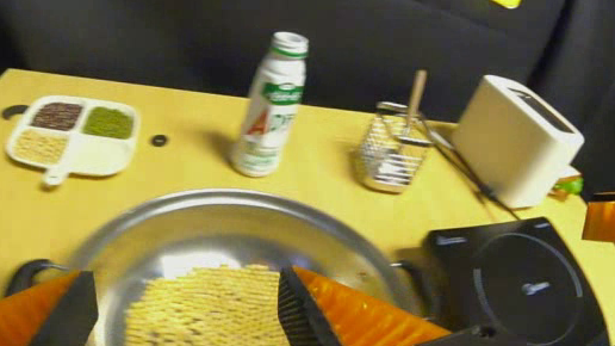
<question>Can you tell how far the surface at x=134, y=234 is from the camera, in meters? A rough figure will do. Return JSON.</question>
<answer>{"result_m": 0.30}</answer>
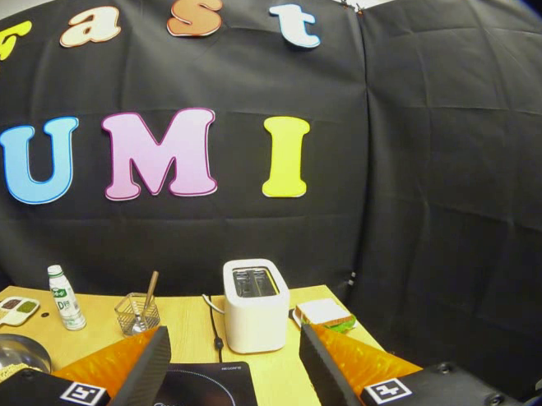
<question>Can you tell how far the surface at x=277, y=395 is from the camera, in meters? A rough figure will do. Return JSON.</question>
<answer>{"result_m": 0.36}</answer>
